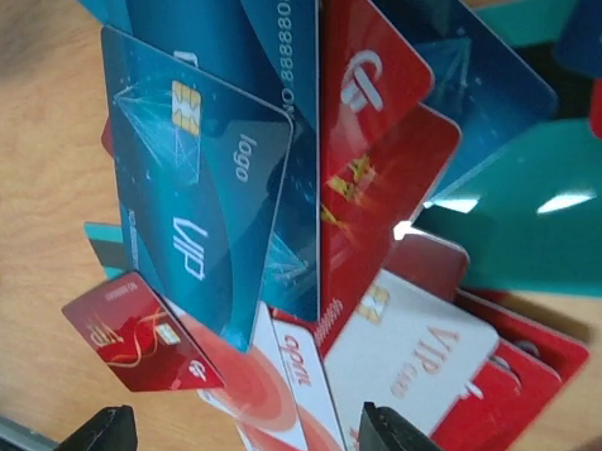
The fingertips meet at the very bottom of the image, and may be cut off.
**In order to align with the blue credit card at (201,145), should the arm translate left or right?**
Looks like left.

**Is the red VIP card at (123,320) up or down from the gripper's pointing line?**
In the gripper frame, the vertical direction toward the red VIP card at (123,320) is down.

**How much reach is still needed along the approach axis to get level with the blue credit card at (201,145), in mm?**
About 42 mm, forward only.

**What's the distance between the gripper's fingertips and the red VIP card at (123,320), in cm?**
About 11.6 cm from the red VIP card at (123,320).

